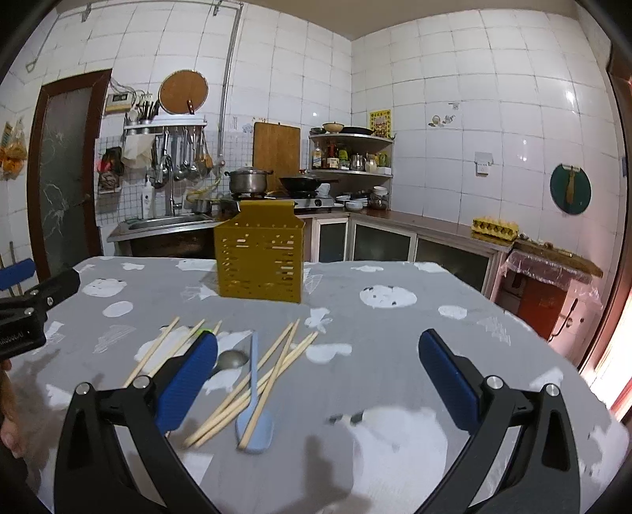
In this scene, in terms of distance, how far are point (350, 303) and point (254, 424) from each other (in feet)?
0.922

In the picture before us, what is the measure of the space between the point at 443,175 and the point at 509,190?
0.550 metres

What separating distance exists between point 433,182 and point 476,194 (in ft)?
1.241

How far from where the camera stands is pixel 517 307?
3.990ft

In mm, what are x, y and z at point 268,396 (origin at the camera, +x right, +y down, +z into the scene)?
(-50, 139, 217)

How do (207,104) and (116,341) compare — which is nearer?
(116,341)

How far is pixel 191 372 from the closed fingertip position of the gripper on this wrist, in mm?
71

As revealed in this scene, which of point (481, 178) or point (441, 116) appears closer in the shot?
point (481, 178)

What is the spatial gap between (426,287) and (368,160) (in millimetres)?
1736

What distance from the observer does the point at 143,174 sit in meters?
1.262

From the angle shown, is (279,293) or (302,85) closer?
(279,293)

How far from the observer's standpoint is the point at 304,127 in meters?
1.941

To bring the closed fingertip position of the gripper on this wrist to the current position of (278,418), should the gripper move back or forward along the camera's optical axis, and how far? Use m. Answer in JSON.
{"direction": "forward", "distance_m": 0.062}

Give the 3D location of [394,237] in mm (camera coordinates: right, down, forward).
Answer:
(485, -140, 1472)

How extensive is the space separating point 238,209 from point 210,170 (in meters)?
0.556

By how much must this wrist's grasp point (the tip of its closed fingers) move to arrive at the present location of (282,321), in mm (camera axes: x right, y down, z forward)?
(-53, 56, 225)

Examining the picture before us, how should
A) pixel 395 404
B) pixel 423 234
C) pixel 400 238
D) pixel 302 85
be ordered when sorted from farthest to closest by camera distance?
pixel 302 85 > pixel 400 238 > pixel 423 234 > pixel 395 404

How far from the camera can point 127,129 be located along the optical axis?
1016 mm

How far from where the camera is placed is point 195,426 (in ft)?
0.535

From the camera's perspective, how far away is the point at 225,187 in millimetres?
1664

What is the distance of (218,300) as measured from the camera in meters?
0.401

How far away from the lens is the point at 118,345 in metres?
0.240

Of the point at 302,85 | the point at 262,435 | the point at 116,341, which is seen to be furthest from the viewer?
the point at 302,85

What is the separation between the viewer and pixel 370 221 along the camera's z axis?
1.598 meters

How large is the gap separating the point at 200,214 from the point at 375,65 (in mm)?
2159

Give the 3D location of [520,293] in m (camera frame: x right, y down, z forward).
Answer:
(1.361, 0.224, 1.201)

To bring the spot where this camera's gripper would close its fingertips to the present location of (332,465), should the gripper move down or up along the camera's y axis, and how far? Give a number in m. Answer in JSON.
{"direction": "down", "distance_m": 0.129}
